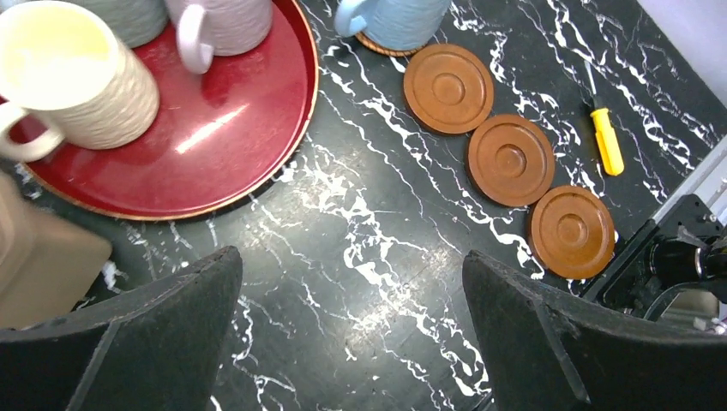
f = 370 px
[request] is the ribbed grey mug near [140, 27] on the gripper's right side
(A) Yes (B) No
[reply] (B) No
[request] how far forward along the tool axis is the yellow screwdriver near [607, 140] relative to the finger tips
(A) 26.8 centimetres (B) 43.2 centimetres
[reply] (A) 26.8 centimetres
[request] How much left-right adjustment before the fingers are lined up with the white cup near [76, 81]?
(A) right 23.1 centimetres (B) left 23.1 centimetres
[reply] (B) left 23.1 centimetres
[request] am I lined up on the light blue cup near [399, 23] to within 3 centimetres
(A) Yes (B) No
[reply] (B) No
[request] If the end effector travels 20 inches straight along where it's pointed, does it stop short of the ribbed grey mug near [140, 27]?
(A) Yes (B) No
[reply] (B) No
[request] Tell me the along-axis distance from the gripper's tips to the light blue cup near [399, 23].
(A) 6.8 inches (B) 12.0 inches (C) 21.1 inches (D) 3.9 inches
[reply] (B) 12.0 inches
